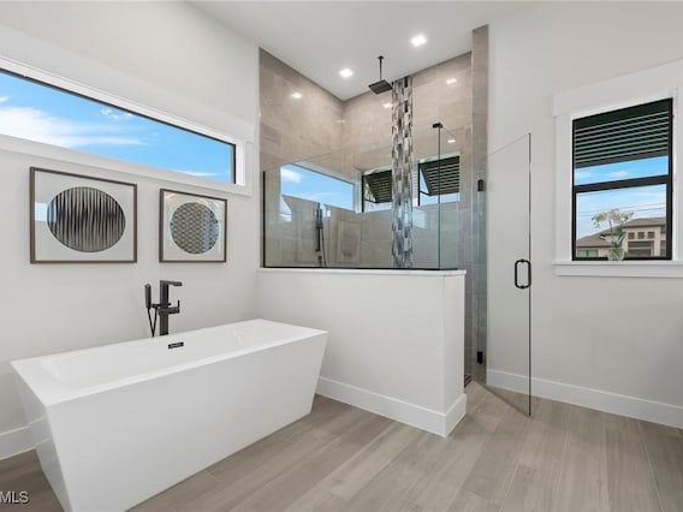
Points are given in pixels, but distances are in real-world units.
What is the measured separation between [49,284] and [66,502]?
1.29 meters

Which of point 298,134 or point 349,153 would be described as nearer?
point 349,153

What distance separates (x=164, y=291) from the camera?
2469 millimetres

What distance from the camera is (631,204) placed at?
8.77ft

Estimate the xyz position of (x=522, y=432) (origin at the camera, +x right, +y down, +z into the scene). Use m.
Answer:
(1.18, 1.16, 2.30)

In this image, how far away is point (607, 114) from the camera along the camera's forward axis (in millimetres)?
2711

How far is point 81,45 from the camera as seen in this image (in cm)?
223

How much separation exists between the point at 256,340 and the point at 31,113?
6.95 feet

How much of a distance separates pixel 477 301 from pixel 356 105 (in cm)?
293

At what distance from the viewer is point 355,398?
2.69 metres

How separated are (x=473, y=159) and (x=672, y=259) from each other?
1.62 metres

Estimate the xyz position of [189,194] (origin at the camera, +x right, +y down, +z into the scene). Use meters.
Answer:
(-1.28, -0.52, 2.85)

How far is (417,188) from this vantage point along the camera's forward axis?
2867 mm

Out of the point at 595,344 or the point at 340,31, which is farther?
the point at 340,31

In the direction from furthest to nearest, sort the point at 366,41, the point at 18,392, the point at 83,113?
1. the point at 366,41
2. the point at 83,113
3. the point at 18,392

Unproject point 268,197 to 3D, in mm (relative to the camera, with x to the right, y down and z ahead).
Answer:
(-749, -600, 3511)

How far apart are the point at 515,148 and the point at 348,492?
2.72m

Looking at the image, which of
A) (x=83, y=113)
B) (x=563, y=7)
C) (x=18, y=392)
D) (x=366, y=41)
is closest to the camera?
(x=18, y=392)

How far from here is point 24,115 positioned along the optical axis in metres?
2.06

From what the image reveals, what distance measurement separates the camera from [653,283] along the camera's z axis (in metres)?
2.47

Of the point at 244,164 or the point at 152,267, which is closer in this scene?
the point at 152,267

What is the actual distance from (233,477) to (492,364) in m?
2.33

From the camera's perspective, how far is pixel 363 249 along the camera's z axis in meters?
2.94
